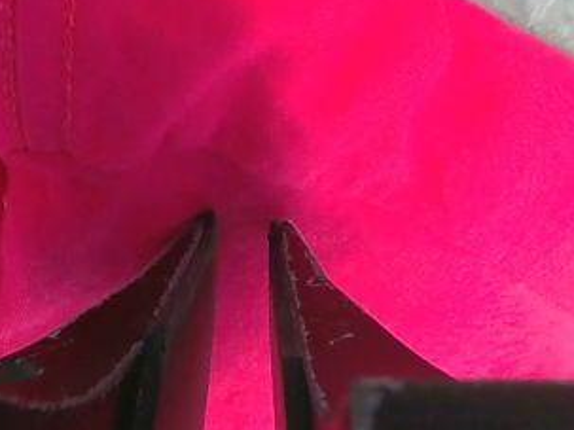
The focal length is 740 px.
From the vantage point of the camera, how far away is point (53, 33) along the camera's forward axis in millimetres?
113

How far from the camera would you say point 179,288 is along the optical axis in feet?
0.34

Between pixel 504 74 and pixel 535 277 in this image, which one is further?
pixel 535 277

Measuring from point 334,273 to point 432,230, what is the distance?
0.03m

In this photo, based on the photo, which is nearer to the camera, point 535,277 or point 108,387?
point 108,387

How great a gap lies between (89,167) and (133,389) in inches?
2.62

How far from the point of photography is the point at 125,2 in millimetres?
114

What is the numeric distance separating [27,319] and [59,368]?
7.3 centimetres

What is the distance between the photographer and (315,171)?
149 mm

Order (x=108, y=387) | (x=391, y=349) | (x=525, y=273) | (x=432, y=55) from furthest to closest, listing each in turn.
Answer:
(x=525, y=273), (x=432, y=55), (x=391, y=349), (x=108, y=387)

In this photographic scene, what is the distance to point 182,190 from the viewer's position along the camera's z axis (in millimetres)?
143

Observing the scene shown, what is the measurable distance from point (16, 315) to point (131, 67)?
0.180ft

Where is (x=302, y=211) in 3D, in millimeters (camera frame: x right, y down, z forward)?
(3, -1, 157)

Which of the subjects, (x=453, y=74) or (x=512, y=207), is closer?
(x=453, y=74)

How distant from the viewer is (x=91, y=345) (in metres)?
0.08

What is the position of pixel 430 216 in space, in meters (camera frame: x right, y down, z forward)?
(0.033, 0.000, 0.172)

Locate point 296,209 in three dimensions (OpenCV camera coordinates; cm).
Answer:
(0.2, -0.1, 15.6)

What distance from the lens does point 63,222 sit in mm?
135

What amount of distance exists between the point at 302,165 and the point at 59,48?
53 millimetres

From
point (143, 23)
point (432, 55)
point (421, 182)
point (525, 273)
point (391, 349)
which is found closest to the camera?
point (391, 349)

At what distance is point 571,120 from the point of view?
6.65 inches

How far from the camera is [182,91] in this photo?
0.413 feet
